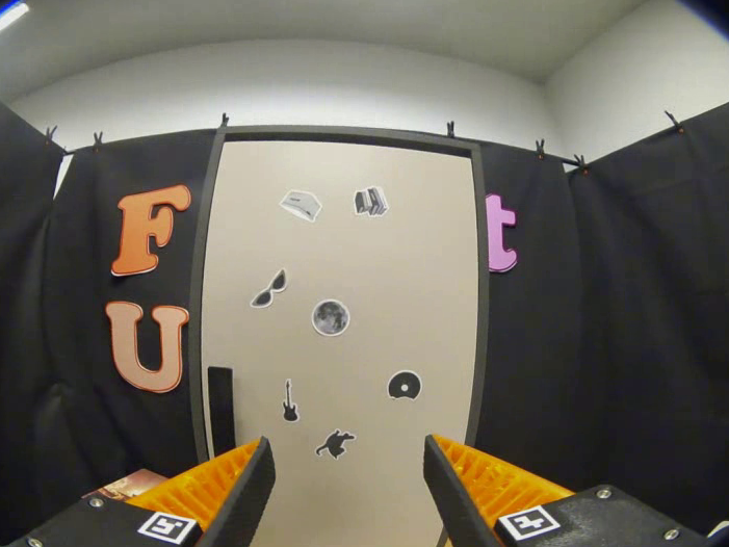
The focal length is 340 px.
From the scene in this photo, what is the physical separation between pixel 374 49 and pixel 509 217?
52.37 inches

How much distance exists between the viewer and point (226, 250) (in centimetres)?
39.1

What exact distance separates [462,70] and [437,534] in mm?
2183

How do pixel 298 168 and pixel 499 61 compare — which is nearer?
pixel 298 168

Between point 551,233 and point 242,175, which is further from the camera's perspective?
point 551,233

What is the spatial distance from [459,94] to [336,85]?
62.8 centimetres

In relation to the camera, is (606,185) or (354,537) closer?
(354,537)

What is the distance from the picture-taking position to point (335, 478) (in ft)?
1.194

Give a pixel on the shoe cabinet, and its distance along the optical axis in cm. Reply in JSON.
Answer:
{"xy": [342, 349], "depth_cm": 39.2}

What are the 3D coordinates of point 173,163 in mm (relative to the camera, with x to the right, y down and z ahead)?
(-644, -447, 980)

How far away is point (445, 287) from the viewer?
42.0 centimetres

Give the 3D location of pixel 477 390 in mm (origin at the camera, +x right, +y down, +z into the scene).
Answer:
(150, 173, 404)

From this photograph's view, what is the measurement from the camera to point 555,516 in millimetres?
58

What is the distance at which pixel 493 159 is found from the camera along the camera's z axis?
3.769 feet

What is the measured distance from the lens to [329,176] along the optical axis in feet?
1.392

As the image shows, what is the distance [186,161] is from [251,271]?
87.2 cm

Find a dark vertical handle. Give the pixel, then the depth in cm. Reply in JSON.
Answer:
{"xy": [219, 410], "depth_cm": 33.5}

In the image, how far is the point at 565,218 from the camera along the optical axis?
1.073 metres

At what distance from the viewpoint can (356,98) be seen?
1.379 metres
